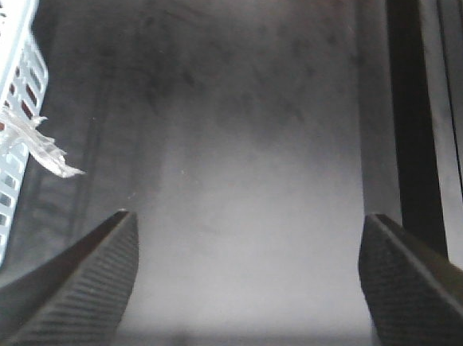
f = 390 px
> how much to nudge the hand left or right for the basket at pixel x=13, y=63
16.9 centimetres to the left.
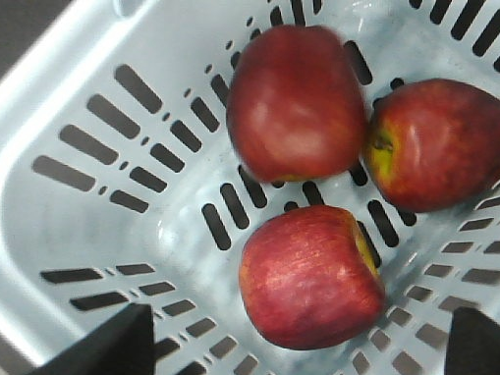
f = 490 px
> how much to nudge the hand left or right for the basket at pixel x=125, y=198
10.1 centimetres to the left.
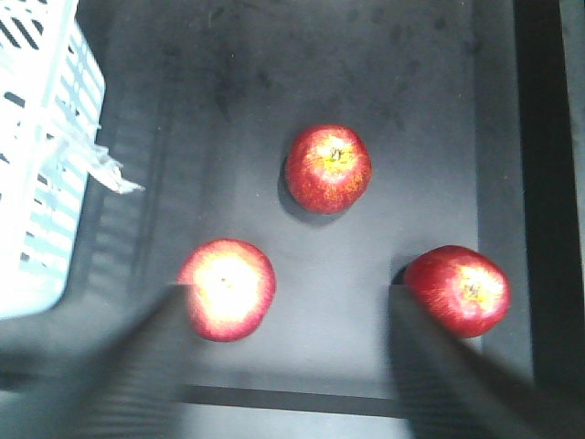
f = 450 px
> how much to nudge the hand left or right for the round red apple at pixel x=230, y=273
4.3 centimetres to the left.
